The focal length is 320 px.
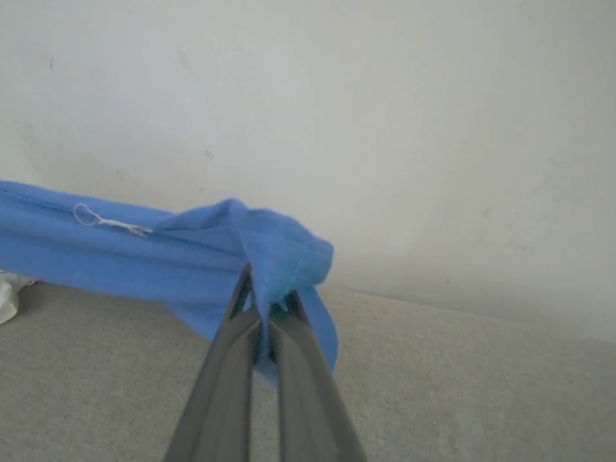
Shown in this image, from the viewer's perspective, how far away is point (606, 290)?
38.2 centimetres

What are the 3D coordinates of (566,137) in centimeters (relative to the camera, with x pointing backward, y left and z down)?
(-28.0, -21.1, -7.7)

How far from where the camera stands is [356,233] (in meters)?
0.370

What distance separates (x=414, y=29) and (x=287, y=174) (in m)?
0.162

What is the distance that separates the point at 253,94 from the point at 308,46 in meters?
0.062

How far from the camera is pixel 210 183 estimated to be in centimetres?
34.8

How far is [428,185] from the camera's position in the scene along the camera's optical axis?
322 mm

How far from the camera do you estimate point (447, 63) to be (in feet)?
0.834

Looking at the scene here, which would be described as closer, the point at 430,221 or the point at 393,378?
the point at 393,378

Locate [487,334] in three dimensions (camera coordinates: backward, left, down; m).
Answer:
(-0.265, -0.139, 0.081)

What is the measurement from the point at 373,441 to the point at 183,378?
4.78 inches

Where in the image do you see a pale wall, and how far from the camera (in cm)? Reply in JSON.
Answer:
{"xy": [371, 96], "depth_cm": 27.4}

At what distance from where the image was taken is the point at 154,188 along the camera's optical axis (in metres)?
0.359

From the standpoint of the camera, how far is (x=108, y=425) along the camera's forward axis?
0.170m

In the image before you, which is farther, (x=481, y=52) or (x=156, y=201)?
(x=156, y=201)

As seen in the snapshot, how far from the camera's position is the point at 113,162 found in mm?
343

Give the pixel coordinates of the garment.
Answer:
[51, 238]

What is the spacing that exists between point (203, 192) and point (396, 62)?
0.759ft

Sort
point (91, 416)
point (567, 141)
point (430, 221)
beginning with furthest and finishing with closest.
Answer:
point (430, 221)
point (567, 141)
point (91, 416)
